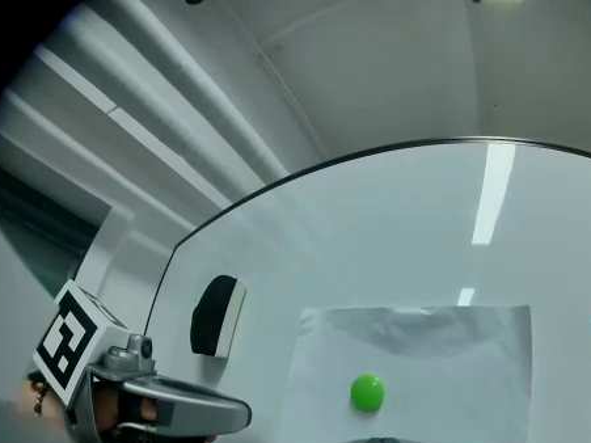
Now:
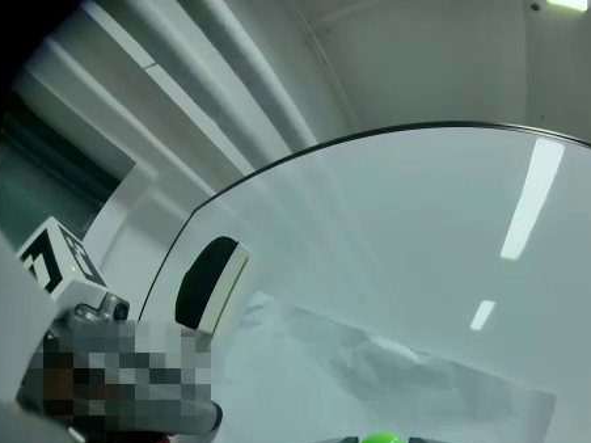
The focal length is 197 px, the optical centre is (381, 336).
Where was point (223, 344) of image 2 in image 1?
[239, 363]
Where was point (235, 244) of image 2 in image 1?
[234, 281]
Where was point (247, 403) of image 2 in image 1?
[269, 404]
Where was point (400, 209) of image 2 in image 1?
[364, 235]
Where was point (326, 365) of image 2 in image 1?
[327, 363]
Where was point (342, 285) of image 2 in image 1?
[329, 303]
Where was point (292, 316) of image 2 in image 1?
[295, 332]
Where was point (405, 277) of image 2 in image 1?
[374, 291]
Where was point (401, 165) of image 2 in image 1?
[361, 193]
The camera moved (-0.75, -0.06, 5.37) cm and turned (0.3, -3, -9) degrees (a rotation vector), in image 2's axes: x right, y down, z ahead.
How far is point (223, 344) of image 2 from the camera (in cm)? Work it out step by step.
Match in image 1: (239, 363)
Lens distortion: too large to triangulate
Depth ≈ 17.5 cm
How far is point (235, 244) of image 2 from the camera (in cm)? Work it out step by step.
Match in image 1: (234, 281)
Lens distortion: too large to triangulate
Depth ≈ 18.3 cm
